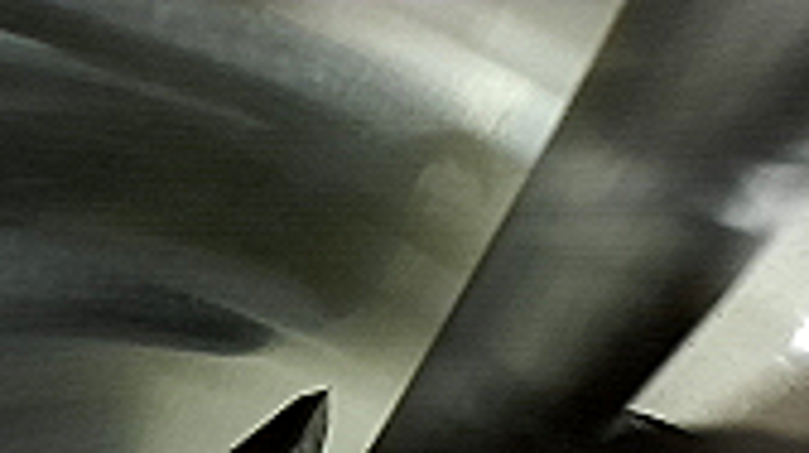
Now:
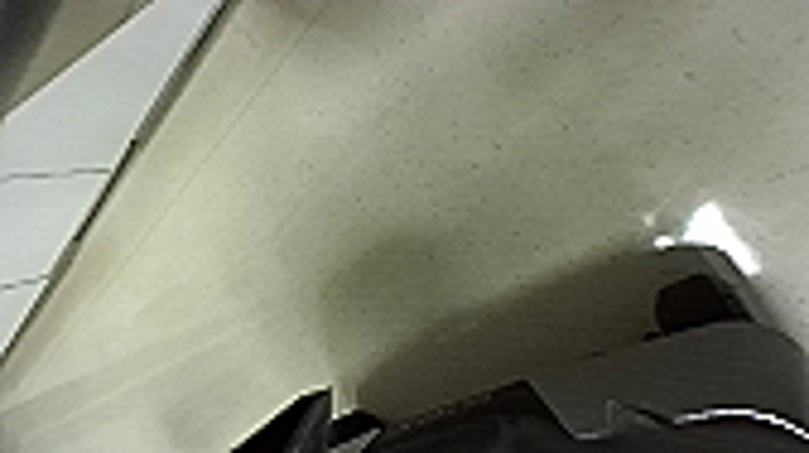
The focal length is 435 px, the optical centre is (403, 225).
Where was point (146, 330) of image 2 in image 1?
out of view
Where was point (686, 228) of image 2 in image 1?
out of view
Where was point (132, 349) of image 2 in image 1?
out of view
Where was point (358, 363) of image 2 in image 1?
out of view
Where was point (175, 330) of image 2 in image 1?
out of view
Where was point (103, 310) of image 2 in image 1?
out of view
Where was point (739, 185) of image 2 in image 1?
out of view
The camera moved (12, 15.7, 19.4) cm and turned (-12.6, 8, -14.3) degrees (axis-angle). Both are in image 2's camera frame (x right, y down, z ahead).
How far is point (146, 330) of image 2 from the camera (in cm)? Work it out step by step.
Match in image 1: out of view, so can't triangulate
Estimated depth ~ 116.4 cm
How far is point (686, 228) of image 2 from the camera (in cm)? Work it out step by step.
Match in image 1: out of view, so can't triangulate
Estimated depth ~ 52.7 cm
